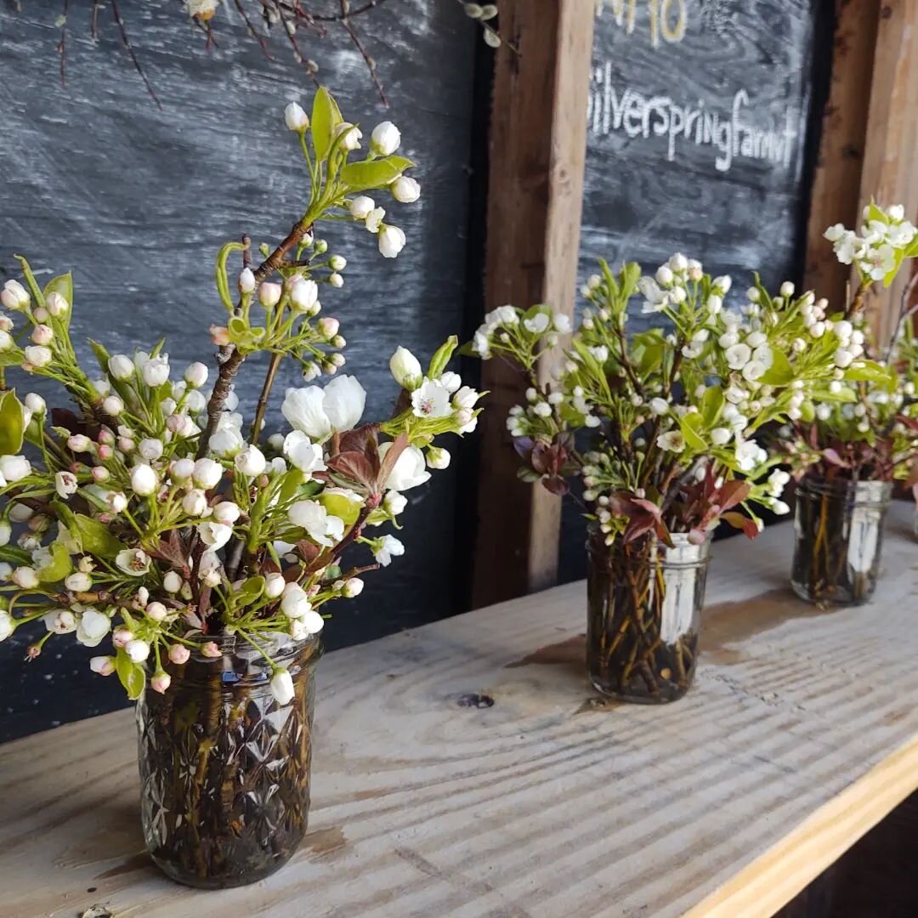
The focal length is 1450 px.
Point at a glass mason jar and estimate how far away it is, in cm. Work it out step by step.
Position in the image: (227, 764)
Endpoints: (201, 886), (251, 646)
Size in pixels = sqrt((251 - 201)^2 + (886 - 646)^2) = 245 px
True size ≈ 10.2 cm
Distance = focal length * true size / size in pixels = 1450 * 10.2 / 245 = 60.4 cm
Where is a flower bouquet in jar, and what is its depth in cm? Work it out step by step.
Position in the image: (657, 445)
Endpoints: (628, 699), (679, 254)
Size in pixels = sqrt((679 - 628)^2 + (699 - 254)^2) = 448 px
True size ≈ 24.0 cm
Distance = focal length * true size / size in pixels = 1450 * 24.0 / 448 = 77.7 cm
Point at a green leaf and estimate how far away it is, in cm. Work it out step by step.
Position in the image: (374, 172)
Endpoints: (341, 180), (413, 163)
Size in pixels = sqrt((413 - 341)^2 + (180 - 163)^2) = 74 px
True size ≈ 2.7 cm
Distance = focal length * true size / size in pixels = 1450 * 2.7 / 74 = 52.9 cm
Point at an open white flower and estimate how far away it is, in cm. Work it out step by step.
Position in the image: (325, 408)
Endpoints: (285, 416), (365, 398)
Size in pixels = sqrt((365 - 285)^2 + (416 - 398)^2) = 82 px
True size ≈ 3.2 cm
Distance = focal length * true size / size in pixels = 1450 * 3.2 / 82 = 56.6 cm
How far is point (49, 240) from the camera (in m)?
0.745
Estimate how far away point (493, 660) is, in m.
0.851
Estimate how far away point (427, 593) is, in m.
1.006
